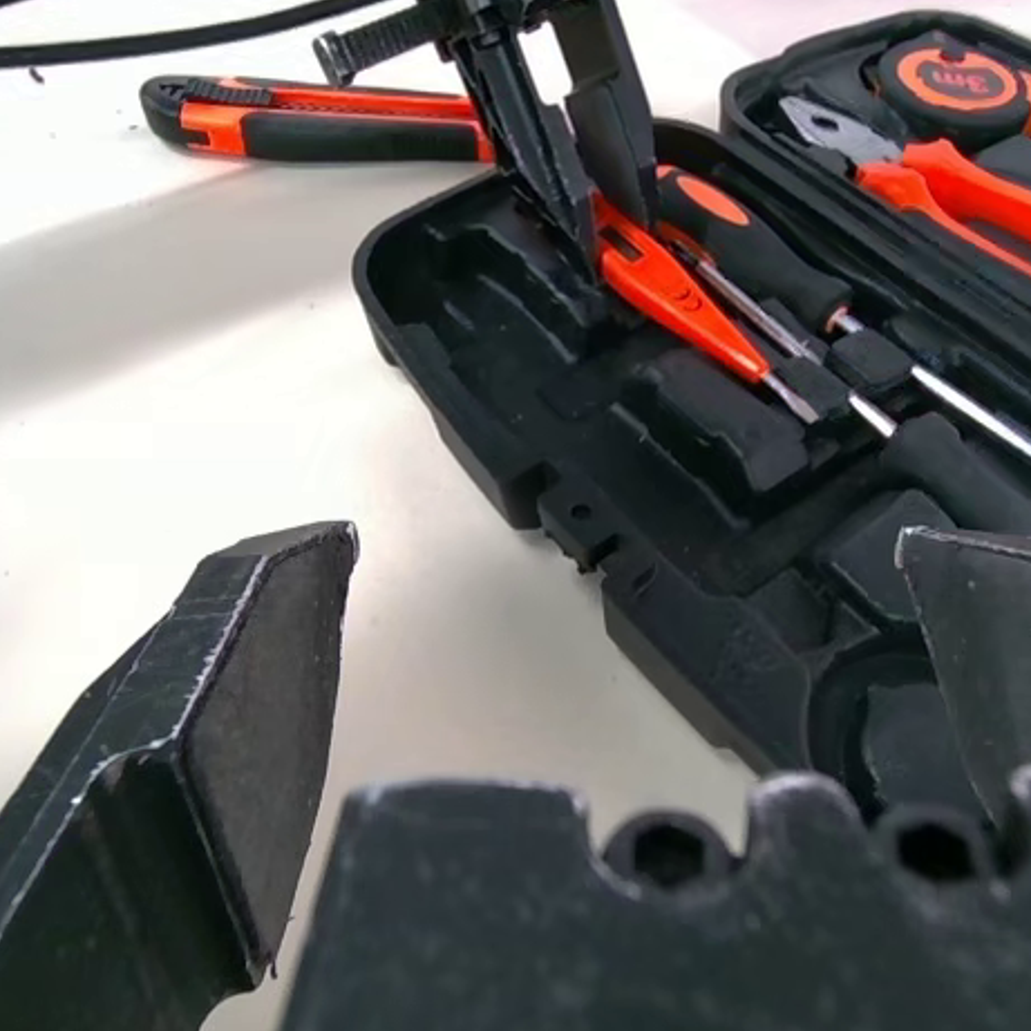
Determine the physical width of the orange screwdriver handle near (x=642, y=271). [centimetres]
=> Approx. 1.7 centimetres.
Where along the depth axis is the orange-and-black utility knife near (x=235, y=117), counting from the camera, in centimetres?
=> Approx. 32.2 centimetres.
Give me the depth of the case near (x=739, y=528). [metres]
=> Approx. 0.233 metres.
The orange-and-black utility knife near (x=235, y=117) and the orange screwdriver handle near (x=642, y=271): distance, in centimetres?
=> Approx. 17.6 centimetres.
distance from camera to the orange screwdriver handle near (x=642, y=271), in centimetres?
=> Approx. 25.8 centimetres.
